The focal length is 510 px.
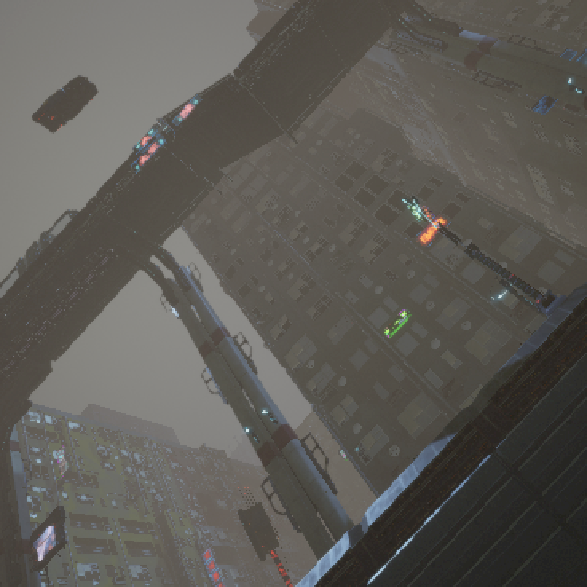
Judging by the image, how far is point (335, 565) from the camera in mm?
17315

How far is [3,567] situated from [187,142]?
94.8ft

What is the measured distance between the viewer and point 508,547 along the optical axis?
1385 cm

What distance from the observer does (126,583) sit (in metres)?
53.5

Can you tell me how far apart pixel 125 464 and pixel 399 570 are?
199 ft

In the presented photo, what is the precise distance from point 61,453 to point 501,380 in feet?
194

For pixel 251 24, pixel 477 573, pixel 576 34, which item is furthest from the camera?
pixel 251 24

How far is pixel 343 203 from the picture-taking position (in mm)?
41376

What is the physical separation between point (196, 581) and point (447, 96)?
5615 centimetres

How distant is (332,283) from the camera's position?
36.6 metres

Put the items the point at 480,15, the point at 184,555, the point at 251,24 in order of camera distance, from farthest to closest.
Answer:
the point at 251,24
the point at 184,555
the point at 480,15

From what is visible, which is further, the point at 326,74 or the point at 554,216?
the point at 554,216

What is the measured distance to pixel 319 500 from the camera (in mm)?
23301

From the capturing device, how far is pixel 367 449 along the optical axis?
2904 centimetres

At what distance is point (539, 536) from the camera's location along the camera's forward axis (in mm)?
13461

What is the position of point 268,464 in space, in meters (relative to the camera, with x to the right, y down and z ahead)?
(-1.07, 8.64, 25.92)

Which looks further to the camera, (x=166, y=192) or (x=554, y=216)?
(x=554, y=216)

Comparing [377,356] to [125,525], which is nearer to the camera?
[377,356]

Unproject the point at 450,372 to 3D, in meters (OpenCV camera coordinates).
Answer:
(9.02, 4.51, 27.92)

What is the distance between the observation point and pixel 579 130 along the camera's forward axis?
100ft

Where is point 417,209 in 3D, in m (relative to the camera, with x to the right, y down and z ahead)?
(5.67, -3.76, 22.53)

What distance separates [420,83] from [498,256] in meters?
23.0

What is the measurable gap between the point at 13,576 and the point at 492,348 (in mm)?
30863
